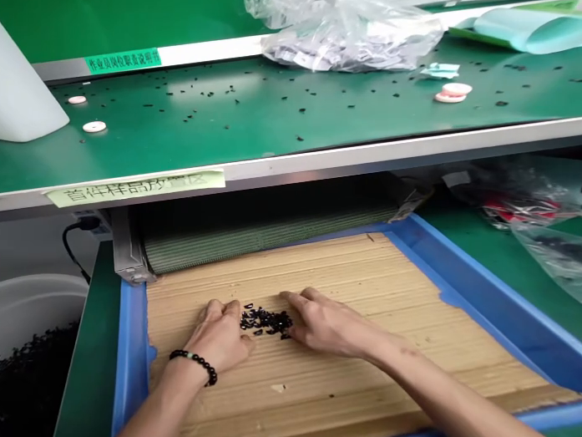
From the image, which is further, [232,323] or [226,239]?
[226,239]

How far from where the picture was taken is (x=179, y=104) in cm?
22.6

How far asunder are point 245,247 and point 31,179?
0.325 metres

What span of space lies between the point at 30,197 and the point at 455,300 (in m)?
0.620

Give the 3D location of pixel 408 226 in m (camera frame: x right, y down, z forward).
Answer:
(0.217, 0.018, 0.622)

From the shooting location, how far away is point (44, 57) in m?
0.308

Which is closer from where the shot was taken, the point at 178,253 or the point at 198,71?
the point at 198,71

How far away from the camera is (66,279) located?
64.1cm

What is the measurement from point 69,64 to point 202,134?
0.896ft

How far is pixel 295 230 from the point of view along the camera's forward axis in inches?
17.72

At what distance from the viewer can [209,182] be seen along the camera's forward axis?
160 millimetres

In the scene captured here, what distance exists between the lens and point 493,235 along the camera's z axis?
2.325 feet

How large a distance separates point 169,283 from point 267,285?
0.183 meters

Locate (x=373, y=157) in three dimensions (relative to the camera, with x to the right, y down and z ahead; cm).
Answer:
(4.8, -5.2, 18.8)

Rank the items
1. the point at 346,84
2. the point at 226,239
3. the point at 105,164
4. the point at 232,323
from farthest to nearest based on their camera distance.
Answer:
the point at 226,239, the point at 232,323, the point at 346,84, the point at 105,164

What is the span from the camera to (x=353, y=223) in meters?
0.498

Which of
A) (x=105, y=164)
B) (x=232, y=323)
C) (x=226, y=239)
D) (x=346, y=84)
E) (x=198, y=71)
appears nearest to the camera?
(x=105, y=164)

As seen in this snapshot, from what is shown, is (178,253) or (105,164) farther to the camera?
(178,253)

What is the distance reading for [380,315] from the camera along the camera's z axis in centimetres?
49.6

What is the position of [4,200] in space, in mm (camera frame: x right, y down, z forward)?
(-173, -14, 120)

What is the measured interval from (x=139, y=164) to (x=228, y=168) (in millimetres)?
58

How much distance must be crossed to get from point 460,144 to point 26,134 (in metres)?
0.305

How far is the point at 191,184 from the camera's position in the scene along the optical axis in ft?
0.517
